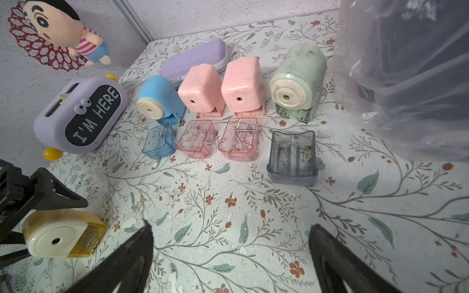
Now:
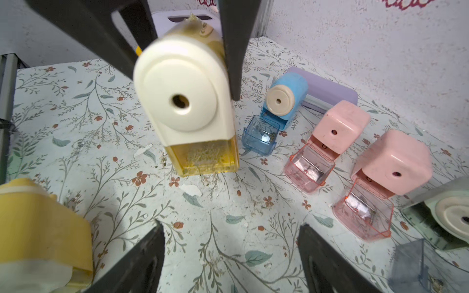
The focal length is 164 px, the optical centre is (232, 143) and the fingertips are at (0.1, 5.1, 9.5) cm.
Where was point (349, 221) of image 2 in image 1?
[240, 154]
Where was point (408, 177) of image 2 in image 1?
[244, 96]
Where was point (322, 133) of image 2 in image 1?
[190, 107]
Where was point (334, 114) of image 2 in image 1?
[181, 89]
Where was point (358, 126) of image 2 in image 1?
[199, 84]
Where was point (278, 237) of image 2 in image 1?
[193, 208]
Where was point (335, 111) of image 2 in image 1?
[182, 86]
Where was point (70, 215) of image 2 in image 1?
out of view
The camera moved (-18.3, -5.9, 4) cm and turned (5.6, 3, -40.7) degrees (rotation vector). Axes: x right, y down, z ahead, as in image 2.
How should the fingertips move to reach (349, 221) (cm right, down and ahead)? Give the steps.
In image 1: (240, 154)
Lens distortion: small
Without the rotation = (240, 154) rotated by (-5.6, -3, 40.7) degrees = (217, 169)
Shift in x = 217 − 349 = -132 px
Pixels from centre = 217 − 232 = -15 px
Depth = (focal length × move right − pixels from centre × move ahead) ÷ shift = (164 × (-18.3) − (-15) × 4) ÷ (-132) = (-3001.2 − (-60)) ÷ (-132) = -2941.2 ÷ (-132) = 22.3 cm
Right of the camera ≈ 16.0 cm
Down from the camera ≈ 9.9 cm
Offset = (right, down, depth) − fingertips = (16.0, 9.9, 22.3) − (0.1, 5.1, 9.5) = (15.9, 4.8, 12.8) cm
Between the fingers? no
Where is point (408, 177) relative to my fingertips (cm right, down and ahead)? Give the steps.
In image 1: (244, 96)
Lens distortion: small
Without the rotation = (244, 96) rotated by (-5.6, -3, 40.7) degrees = (258, 128)
Shift in x = 258 − 408 = -150 px
Pixels from centre = 258 − 232 = 26 px
Depth = (focal length × move right − pixels from centre × move ahead) ÷ shift = (164 × (-18.3) − 26 × 4) ÷ (-150) = (-3001.2 − 104) ÷ (-150) = -3105.2 ÷ (-150) = 20.7 cm
Right of the camera ≈ 22.3 cm
Down from the camera ≈ 4.0 cm
Offset = (right, down, depth) − fingertips = (22.3, 4.0, 20.7) − (0.1, 5.1, 9.5) = (22.2, -1.1, 11.2) cm
Between the fingers? no
